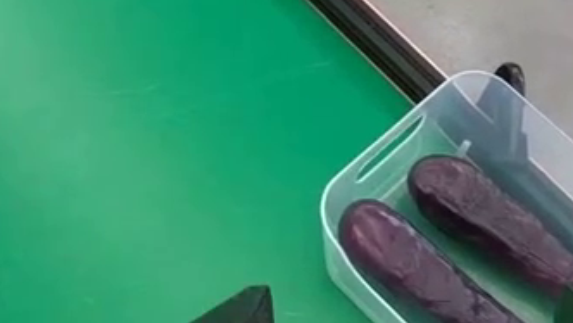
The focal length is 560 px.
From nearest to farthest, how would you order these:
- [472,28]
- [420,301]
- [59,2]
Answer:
1. [420,301]
2. [59,2]
3. [472,28]

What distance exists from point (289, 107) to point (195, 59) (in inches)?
2.93

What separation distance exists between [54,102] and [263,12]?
6.21 inches

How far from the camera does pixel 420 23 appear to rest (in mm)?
1494

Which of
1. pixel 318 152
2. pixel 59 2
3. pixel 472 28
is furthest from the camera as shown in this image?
pixel 472 28

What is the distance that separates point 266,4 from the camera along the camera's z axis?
17.10 inches

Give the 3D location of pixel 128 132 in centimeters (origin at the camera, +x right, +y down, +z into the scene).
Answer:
(-10.1, -1.8, 38.2)

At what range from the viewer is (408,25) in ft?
4.882

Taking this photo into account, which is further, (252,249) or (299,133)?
(299,133)

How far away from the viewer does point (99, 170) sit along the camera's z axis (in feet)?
1.210

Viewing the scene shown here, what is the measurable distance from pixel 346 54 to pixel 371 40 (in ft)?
0.070

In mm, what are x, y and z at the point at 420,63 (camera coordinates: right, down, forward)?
(96, -70, 398)

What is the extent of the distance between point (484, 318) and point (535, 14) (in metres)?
1.444

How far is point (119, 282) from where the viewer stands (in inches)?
13.24

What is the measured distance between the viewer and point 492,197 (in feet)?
1.057

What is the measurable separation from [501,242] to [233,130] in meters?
0.188

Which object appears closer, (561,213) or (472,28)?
(561,213)

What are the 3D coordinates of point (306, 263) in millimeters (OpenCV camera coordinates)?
(13, 63, 343)

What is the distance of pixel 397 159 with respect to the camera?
33.7 cm

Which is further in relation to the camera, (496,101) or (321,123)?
(321,123)

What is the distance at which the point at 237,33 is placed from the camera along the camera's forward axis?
421 mm

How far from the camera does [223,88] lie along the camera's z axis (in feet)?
1.310
